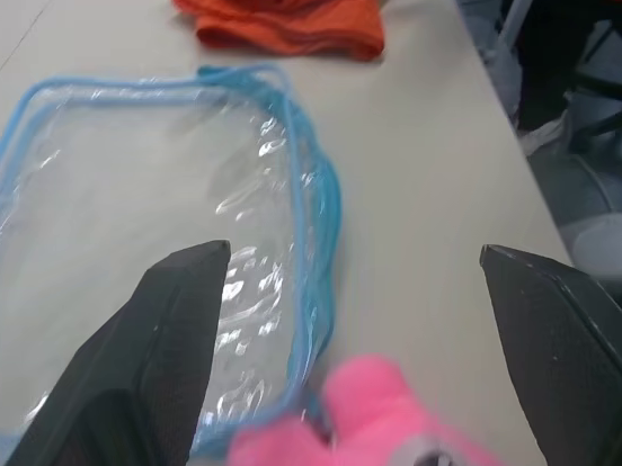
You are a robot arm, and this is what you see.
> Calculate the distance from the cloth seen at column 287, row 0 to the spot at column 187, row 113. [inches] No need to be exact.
6 inches.
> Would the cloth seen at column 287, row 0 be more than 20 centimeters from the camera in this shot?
Yes.
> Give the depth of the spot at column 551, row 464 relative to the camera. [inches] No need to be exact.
3 inches.
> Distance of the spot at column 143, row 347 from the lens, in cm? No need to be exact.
6 centimeters.
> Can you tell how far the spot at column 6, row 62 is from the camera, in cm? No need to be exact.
39 centimeters.
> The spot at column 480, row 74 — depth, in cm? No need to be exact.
38 centimeters.
